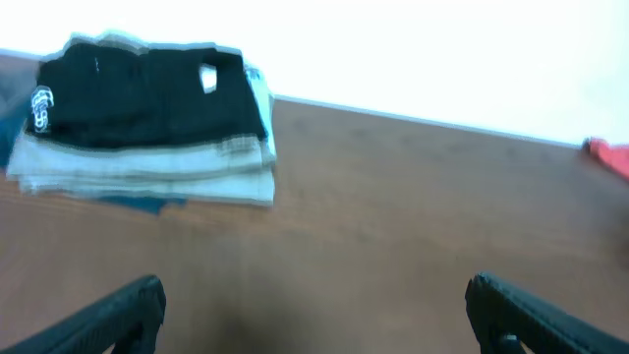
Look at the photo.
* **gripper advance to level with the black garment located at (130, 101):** 272 mm
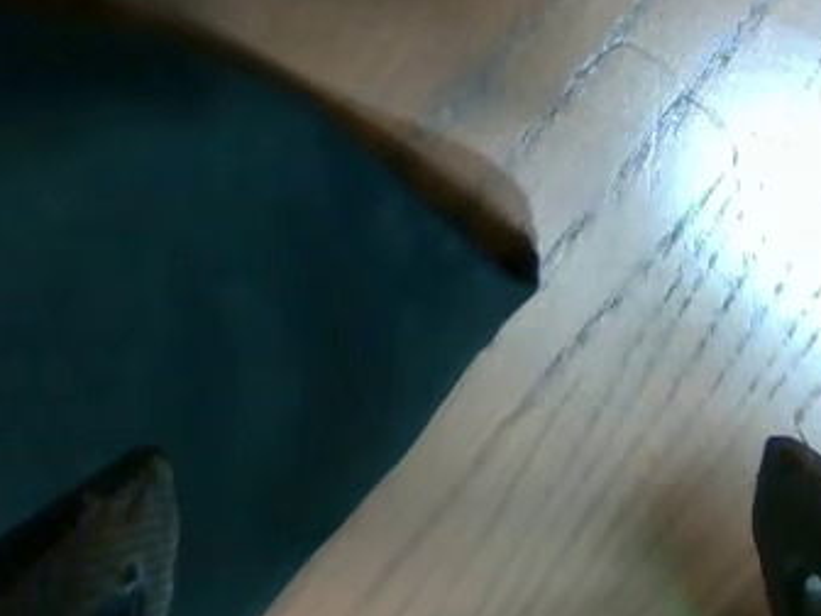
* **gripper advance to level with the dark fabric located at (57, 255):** 67 mm
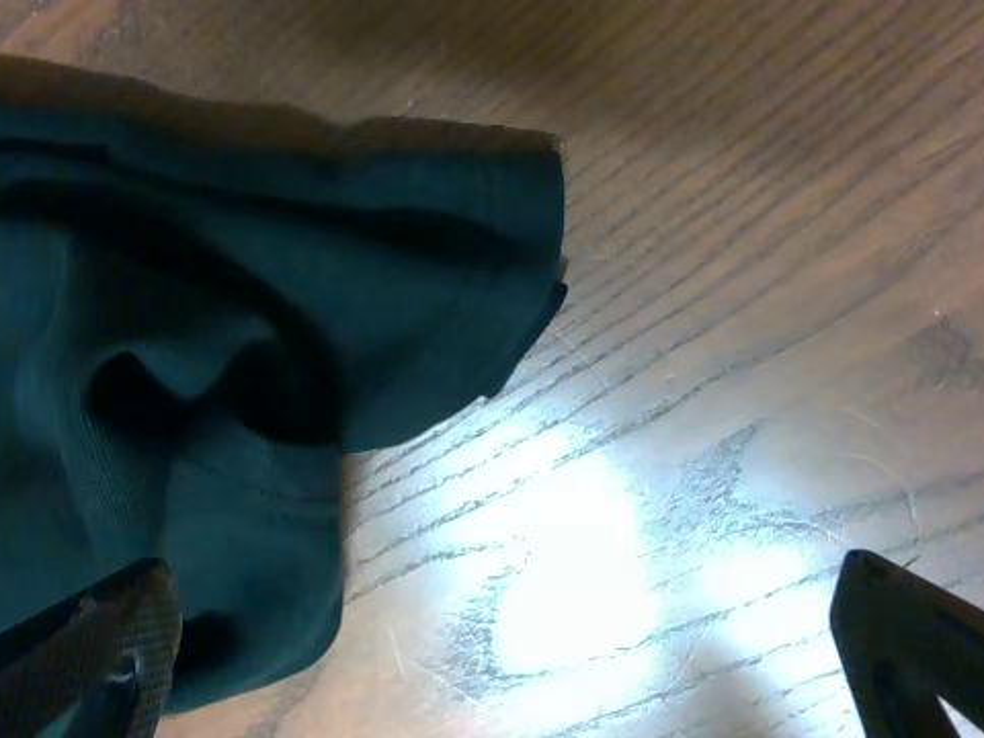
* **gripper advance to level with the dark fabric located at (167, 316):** 99 mm
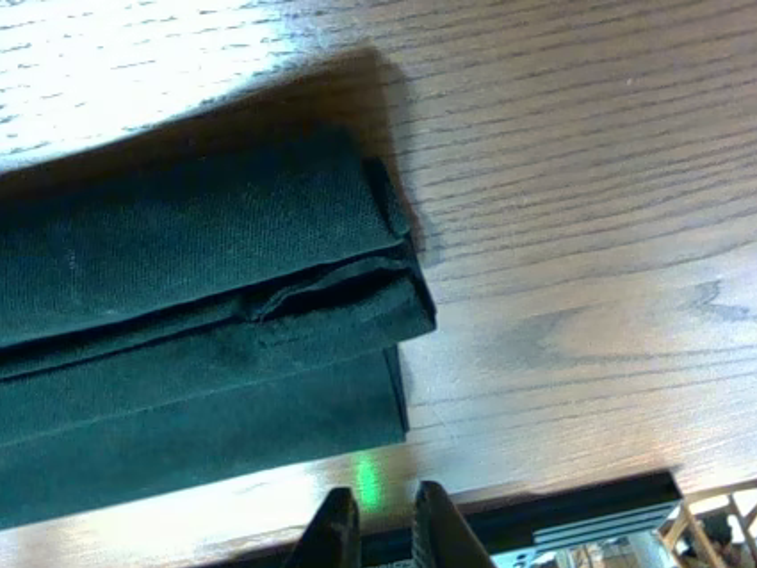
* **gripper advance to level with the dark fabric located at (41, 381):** 72 mm
